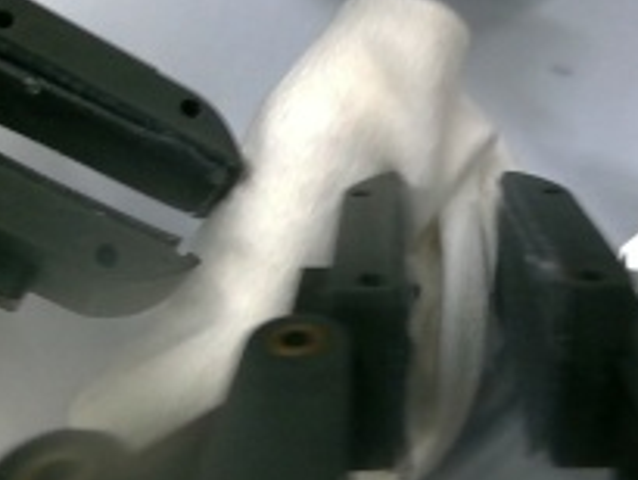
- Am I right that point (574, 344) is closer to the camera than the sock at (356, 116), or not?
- yes
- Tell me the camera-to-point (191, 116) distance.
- 100 mm
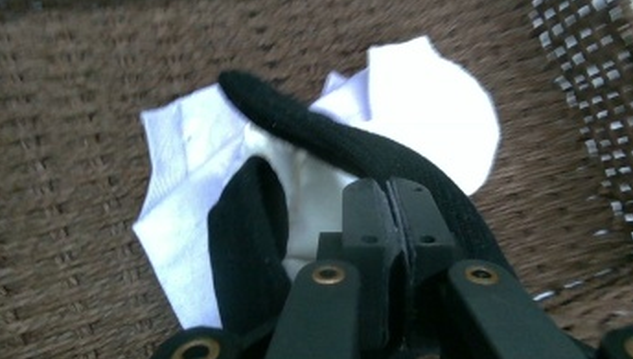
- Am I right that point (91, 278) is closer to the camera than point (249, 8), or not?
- yes
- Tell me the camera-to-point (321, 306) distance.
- 64 mm
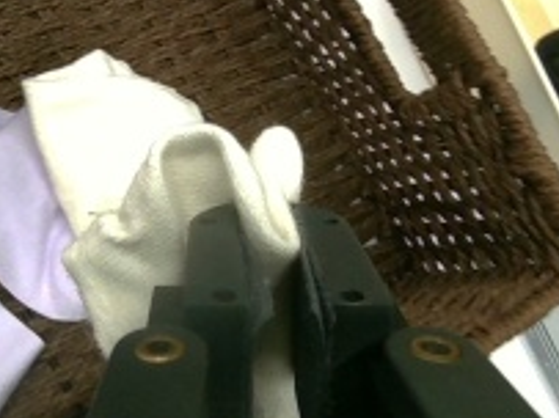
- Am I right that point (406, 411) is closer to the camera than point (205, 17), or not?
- yes
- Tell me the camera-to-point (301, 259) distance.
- 94 mm
